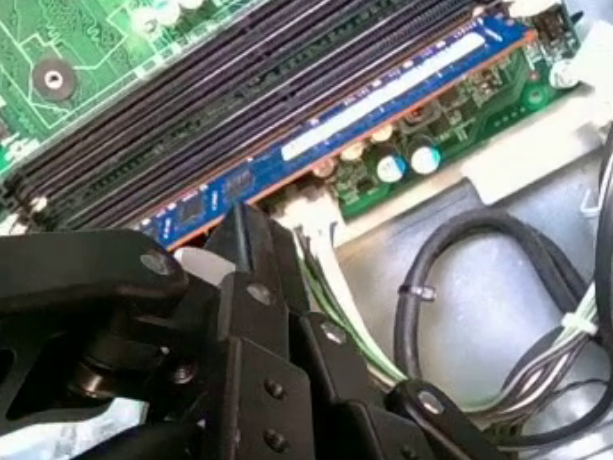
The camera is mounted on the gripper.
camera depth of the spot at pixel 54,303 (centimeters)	9
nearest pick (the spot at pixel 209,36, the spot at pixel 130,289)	spot at pixel 130,289
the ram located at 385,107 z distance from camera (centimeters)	17
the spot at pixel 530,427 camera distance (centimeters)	26
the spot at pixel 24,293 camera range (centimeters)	8
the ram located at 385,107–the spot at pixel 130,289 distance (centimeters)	9
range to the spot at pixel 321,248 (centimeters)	18
